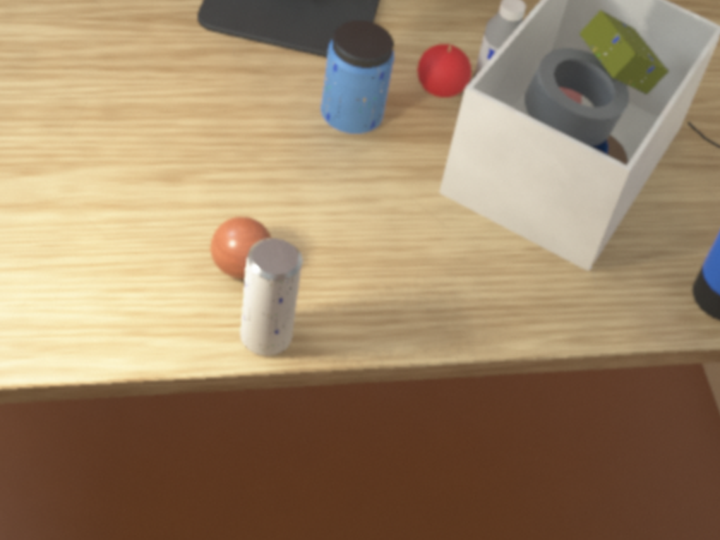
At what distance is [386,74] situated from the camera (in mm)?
1492

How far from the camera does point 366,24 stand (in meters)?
1.498

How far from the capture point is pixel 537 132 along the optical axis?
136.7 cm

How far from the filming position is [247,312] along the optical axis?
129.3 centimetres

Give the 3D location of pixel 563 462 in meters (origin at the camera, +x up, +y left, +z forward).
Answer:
(-0.313, -0.332, 2.080)

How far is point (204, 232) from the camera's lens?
1.431 meters

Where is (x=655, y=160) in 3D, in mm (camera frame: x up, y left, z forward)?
(135, -363, 1547)

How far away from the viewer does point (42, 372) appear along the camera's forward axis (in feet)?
4.244

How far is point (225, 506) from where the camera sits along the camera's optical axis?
196.3 cm

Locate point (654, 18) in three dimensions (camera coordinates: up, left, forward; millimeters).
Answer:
(311, -362, 1546)

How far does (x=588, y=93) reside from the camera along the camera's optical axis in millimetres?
1503

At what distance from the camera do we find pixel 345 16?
5.502 feet
